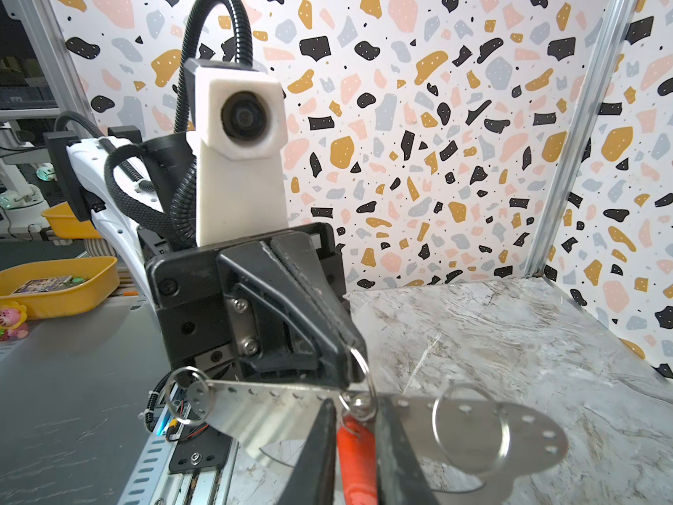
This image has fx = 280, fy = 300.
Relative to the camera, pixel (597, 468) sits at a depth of 35.6 cm.
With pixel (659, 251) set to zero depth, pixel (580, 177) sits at 14.9 cm.
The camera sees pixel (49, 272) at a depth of 75.2 cm.
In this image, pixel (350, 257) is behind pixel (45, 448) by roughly 31.6 cm.
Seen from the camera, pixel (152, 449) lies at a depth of 41.6 cm.
